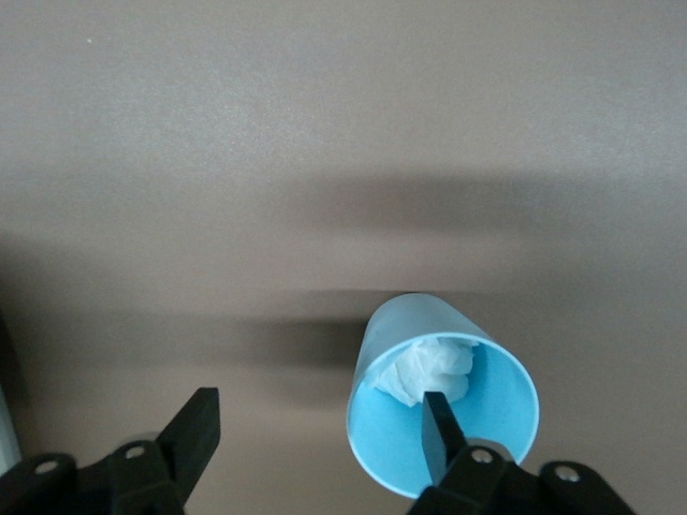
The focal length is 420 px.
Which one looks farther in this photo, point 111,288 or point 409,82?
point 111,288

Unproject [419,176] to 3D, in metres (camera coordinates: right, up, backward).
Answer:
(0.039, 0.046, -0.223)

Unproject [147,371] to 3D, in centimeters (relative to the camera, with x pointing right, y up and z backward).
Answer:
(-12.0, -6.6, -25.0)

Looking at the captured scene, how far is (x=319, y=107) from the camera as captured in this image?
21.5cm

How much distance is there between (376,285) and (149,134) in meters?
0.15

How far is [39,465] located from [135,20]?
20.2 cm

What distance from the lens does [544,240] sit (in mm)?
231

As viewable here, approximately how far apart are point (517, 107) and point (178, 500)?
8.71 inches

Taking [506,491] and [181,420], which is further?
[181,420]

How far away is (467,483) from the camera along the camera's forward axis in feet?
0.33

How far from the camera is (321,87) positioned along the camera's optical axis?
0.699 ft

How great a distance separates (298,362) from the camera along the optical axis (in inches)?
9.78

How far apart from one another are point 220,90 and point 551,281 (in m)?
0.21

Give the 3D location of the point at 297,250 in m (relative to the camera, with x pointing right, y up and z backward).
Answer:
(-0.027, 0.006, -0.233)

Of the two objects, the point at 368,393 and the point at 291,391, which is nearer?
the point at 368,393

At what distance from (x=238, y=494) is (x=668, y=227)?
305 mm

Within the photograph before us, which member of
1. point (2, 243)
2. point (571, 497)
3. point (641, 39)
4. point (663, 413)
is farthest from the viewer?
point (663, 413)

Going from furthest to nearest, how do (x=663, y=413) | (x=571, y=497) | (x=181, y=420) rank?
1. (x=663, y=413)
2. (x=181, y=420)
3. (x=571, y=497)

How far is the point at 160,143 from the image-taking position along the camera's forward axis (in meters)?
0.22

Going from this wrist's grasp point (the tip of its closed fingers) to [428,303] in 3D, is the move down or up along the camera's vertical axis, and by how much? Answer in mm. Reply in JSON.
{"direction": "up", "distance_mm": 41}

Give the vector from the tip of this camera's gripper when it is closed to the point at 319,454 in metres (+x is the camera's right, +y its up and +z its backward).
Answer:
(-0.007, -0.060, -0.099)

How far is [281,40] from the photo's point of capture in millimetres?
208

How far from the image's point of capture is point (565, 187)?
0.22m

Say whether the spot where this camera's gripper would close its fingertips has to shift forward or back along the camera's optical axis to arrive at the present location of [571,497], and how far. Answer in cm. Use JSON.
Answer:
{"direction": "back", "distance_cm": 7.0}

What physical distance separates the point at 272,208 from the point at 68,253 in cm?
11.9

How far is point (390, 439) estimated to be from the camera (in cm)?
19.2

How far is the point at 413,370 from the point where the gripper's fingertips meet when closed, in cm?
6.2
